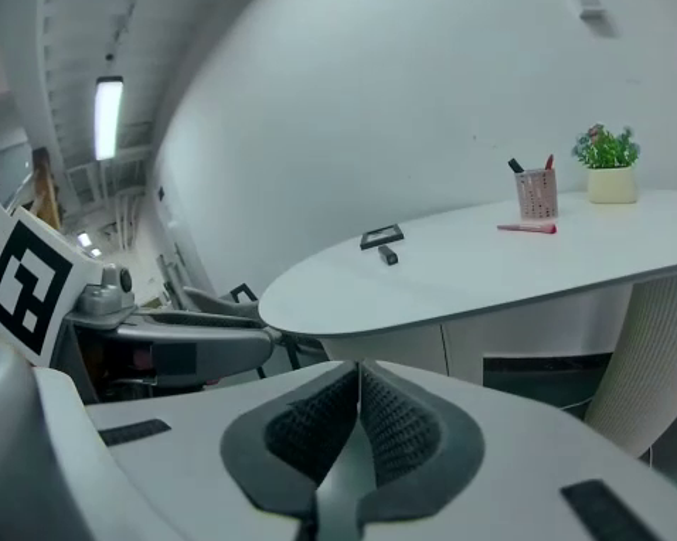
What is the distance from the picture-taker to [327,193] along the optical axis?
977 mm

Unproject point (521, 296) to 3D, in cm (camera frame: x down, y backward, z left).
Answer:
(3.3, -18.9, -20.0)

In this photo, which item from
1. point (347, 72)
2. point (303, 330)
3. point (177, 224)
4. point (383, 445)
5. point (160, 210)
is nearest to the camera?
point (383, 445)

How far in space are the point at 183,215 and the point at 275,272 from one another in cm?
170.2

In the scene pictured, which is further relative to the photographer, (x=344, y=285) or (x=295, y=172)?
(x=295, y=172)

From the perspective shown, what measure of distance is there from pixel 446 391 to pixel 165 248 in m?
4.638

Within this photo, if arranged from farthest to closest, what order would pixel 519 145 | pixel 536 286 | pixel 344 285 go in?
pixel 519 145, pixel 344 285, pixel 536 286

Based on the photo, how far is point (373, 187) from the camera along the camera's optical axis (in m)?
0.839

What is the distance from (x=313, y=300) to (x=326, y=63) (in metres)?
0.998

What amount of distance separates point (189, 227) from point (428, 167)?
101.28 inches

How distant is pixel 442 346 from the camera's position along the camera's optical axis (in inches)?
14.33

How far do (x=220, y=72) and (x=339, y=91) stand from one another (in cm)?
108.6

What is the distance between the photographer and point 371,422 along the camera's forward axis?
0.322 feet

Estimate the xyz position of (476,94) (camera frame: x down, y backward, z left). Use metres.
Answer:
(-0.575, -0.481, -0.447)

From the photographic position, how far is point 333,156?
0.877m

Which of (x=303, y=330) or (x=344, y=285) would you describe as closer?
(x=303, y=330)

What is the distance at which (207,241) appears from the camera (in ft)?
6.609

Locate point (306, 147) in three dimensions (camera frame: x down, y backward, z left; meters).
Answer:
(-0.586, -0.934, 0.162)

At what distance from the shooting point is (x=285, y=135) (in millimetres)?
968

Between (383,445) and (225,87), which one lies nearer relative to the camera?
(383,445)

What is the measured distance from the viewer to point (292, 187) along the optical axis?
1.084 meters

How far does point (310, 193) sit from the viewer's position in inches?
40.67

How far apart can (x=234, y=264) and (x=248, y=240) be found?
42.2 cm
